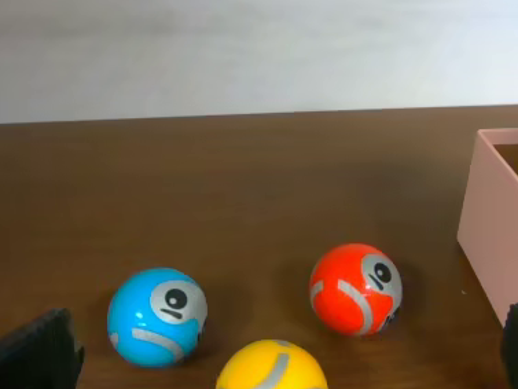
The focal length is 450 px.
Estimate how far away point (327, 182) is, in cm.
46.8
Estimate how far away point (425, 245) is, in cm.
37.8
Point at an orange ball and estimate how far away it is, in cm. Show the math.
Location: (356, 289)
Edge pixels: (323, 321), (388, 257)
Size in the image = √((388 - 323)² + (321 - 257)²) = 91 px
True size ≈ 5.7 cm
Distance from the camera = focal length × true size / size in the image = 450 × 5.7 / 91 = 28.2 cm
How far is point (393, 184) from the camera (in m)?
0.459
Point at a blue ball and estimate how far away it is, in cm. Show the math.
Location: (158, 309)
Edge pixels: (157, 268), (157, 367)
Size in the image = 367 - 268 = 99 px
True size ≈ 5.6 cm
Distance from the camera = focal length × true size / size in the image = 450 × 5.6 / 99 = 25.5 cm
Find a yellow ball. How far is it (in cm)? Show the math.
Location: (271, 385)
Edge pixels: (217, 379), (324, 379)
Size in the image = 324 - 217 = 107 px
True size ≈ 5.3 cm
Distance from the camera = focal length × true size / size in the image = 450 × 5.3 / 107 = 22.3 cm
